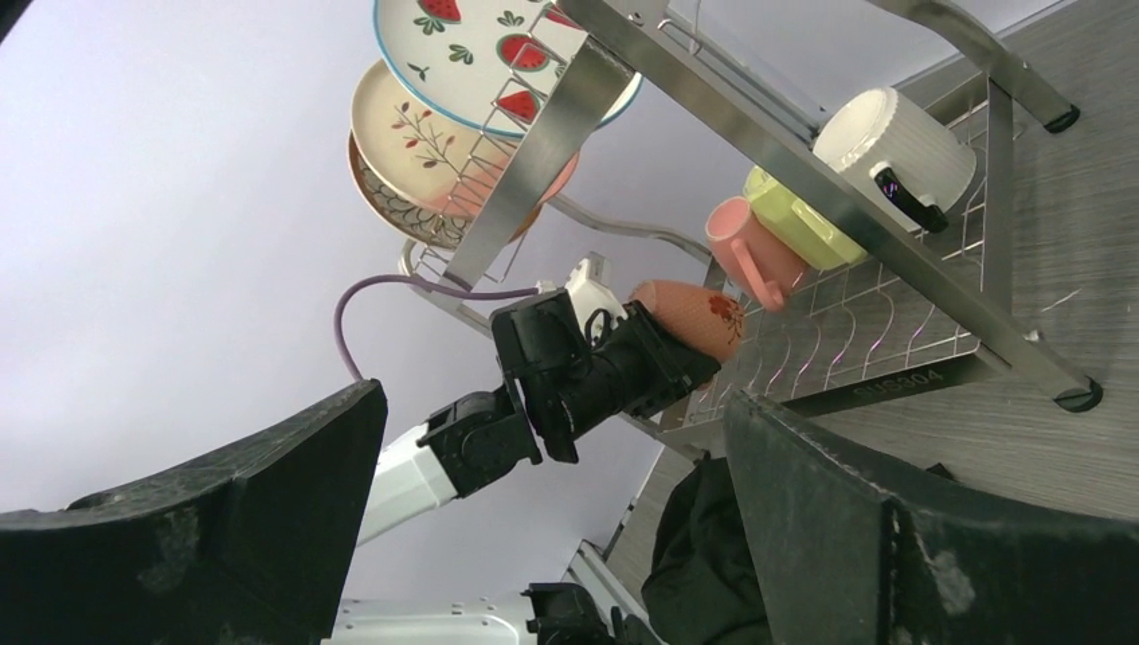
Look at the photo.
Which border of the image, right or left, is farther from the pink-handled mug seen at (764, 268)? Format: JSON
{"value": "left"}

After spinning the image a half circle, would the pink-handled mug lie left or right of centre? Format: JSON
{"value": "left"}

